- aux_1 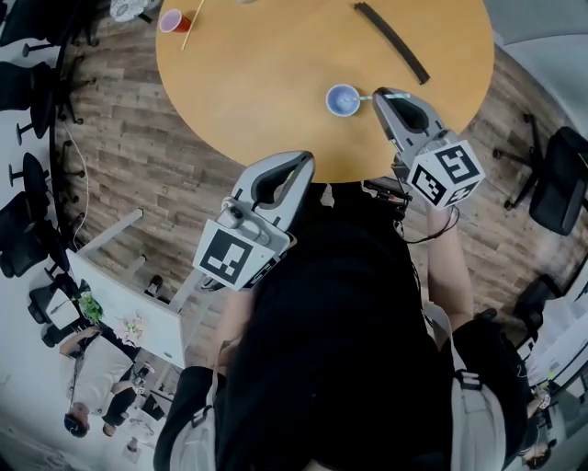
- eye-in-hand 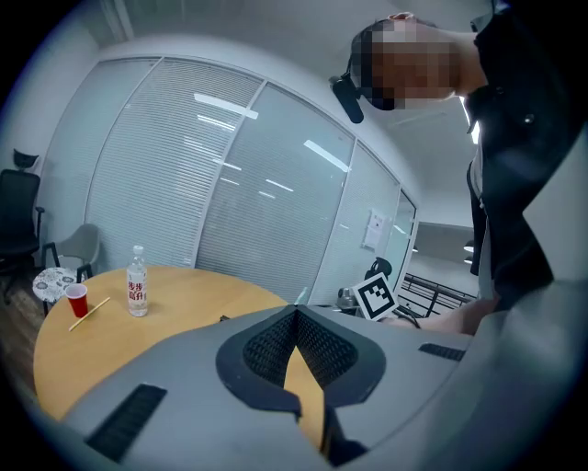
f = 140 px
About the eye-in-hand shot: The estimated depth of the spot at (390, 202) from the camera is 68.2 inches.
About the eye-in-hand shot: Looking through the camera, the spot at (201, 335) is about 2.4 inches away.
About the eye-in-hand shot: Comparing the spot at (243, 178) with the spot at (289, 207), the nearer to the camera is the spot at (243, 178).
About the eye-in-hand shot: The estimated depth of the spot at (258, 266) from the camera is 43.4 inches.
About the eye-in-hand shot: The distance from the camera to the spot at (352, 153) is 52.2 inches.
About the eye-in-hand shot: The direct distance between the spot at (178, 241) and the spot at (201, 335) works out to 43.3 inches.
